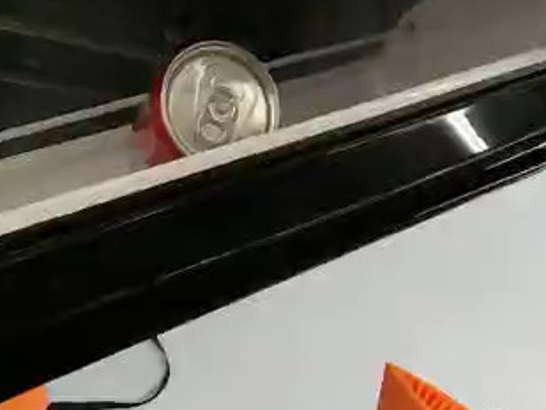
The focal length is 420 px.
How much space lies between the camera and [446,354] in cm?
124.1

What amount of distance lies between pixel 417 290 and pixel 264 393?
1.704ft

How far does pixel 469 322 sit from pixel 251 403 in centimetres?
70.4

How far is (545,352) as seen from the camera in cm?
140.3

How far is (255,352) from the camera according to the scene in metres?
0.995

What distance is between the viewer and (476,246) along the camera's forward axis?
1307 millimetres

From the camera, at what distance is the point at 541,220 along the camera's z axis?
142.2 cm

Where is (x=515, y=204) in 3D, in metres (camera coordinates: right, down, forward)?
(0.711, 0.010, 1.377)

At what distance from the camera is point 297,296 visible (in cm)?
105.5

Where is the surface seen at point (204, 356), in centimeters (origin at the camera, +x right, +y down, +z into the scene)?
(-16.0, 35.5, 94.1)

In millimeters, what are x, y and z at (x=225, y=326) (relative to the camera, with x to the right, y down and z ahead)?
(-112, 288, 968)

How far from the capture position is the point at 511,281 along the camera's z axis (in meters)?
1.359

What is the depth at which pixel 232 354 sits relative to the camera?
0.970m

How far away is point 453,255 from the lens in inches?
49.98
